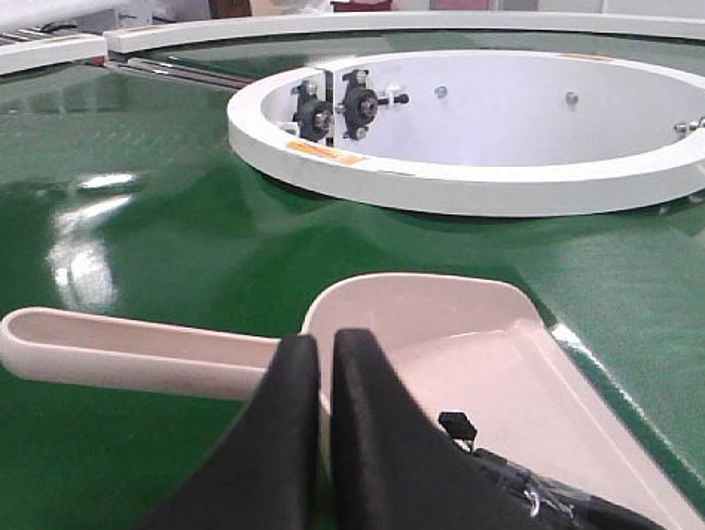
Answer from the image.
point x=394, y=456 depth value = 8.2 cm
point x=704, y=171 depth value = 67.1 cm
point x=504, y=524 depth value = 7.0 cm
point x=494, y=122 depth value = 116.4 cm
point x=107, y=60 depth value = 134.4 cm
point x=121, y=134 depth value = 87.3 cm
